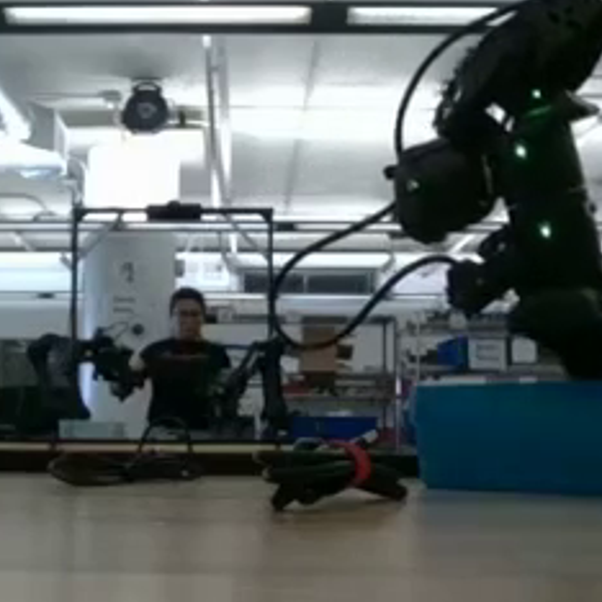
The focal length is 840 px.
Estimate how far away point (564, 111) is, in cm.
57.1
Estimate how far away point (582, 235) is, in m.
0.585
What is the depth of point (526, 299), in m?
0.546
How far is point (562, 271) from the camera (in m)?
0.589
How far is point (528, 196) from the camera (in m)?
0.589
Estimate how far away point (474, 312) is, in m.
0.631
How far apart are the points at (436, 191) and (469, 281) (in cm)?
7.3
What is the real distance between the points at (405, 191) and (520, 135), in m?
0.094
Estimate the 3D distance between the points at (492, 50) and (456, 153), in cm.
7.4
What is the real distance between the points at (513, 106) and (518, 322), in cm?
17.7
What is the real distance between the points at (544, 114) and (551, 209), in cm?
6.5
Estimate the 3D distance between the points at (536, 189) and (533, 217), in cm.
2.0
